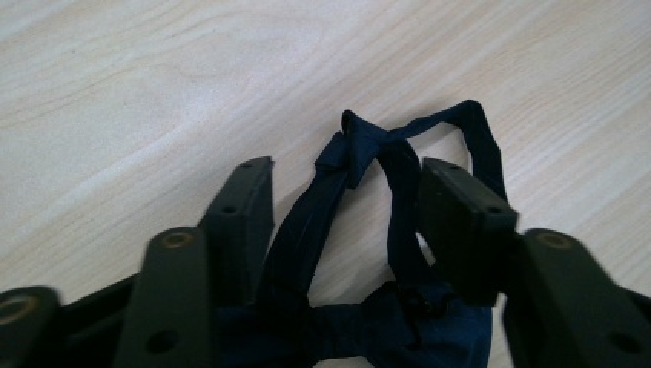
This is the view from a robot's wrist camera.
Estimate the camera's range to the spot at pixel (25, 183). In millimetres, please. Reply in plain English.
The spot at pixel (25, 183) is at a depth of 118 mm.
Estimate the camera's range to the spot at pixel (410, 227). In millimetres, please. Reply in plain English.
The spot at pixel (410, 227) is at a depth of 117 mm.
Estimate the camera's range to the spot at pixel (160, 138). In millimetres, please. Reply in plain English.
The spot at pixel (160, 138) is at a depth of 125 mm.
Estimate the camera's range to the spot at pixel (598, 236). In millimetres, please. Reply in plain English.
The spot at pixel (598, 236) is at a depth of 139 mm.
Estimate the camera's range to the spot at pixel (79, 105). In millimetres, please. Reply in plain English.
The spot at pixel (79, 105) is at a depth of 123 mm.
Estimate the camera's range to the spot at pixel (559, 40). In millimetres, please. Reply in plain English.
The spot at pixel (559, 40) is at a depth of 145 mm.
